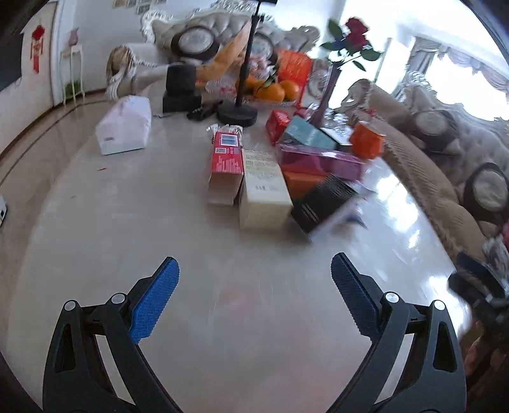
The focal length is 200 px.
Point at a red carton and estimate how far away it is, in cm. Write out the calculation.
Location: (226, 171)
Edge pixels: (210, 166), (243, 170)
Size in the image = √((243 − 210)² + (170 − 166)²) = 33 px
Actual size ≈ 3.6 cm
Distance = focal length × actual size / size in the image = 200 × 3.6 / 33 = 21.8 cm
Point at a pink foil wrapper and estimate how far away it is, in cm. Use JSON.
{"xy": [294, 158], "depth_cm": 23.7}
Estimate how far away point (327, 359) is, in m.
0.13
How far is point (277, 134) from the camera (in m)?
0.36
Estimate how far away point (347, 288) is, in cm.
8.6
